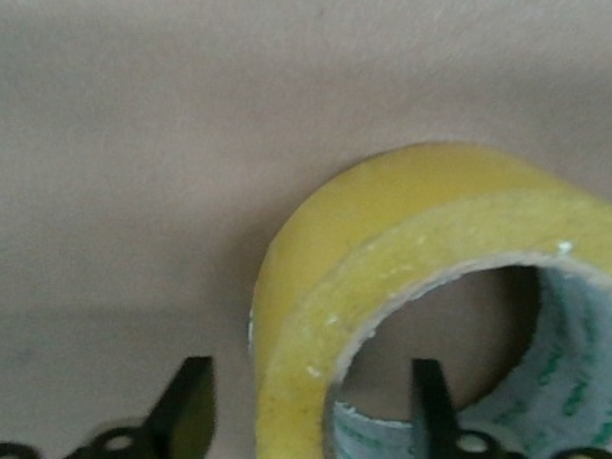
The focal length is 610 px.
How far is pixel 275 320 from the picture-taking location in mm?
138

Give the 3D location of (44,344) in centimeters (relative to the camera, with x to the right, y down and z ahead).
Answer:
(-7.1, 3.1, 17.3)

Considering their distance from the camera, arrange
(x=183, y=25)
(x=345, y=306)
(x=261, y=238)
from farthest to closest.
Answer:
(x=261, y=238) → (x=183, y=25) → (x=345, y=306)

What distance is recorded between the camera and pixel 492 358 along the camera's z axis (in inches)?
7.39

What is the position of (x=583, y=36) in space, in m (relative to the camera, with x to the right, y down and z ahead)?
(0.077, -0.053, 0.159)

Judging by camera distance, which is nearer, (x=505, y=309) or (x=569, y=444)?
(x=569, y=444)

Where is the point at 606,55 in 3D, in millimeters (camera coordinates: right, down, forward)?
(85, -49, 162)

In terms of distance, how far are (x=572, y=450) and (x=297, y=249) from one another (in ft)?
0.239

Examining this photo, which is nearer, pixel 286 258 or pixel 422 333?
pixel 286 258

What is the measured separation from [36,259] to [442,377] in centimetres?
10.9

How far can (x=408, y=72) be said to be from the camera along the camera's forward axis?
0.158 m

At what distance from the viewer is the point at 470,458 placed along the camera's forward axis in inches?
4.45

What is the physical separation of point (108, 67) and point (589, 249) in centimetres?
12.1

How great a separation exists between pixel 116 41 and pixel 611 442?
0.522ft

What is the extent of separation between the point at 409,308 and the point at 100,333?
0.288 ft

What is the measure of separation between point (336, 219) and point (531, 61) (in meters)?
0.073

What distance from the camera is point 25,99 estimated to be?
0.151m

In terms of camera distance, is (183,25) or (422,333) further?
(422,333)

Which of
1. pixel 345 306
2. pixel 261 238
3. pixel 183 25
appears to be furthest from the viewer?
pixel 261 238

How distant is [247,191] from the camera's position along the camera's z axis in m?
0.164

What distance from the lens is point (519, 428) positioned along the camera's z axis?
17.5 cm

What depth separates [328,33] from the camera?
15.2 cm

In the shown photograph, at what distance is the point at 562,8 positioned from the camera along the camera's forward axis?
0.156 metres
